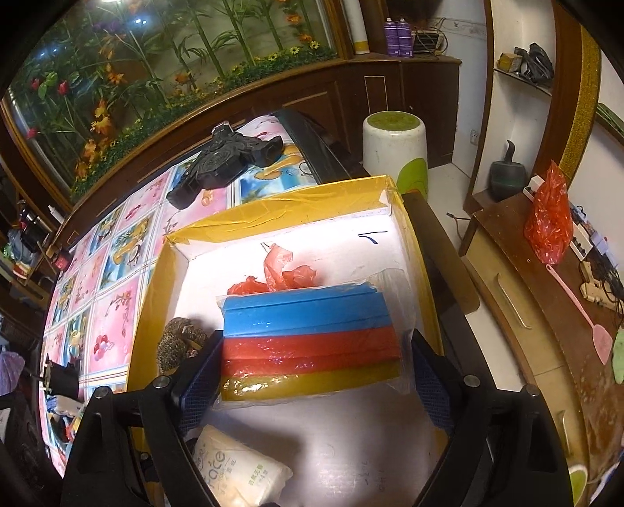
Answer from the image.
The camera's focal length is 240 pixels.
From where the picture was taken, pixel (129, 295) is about 255 mm away.
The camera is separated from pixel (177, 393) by 62 mm.
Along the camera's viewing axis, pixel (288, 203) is 200 mm out.
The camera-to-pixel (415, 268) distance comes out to 139 mm.
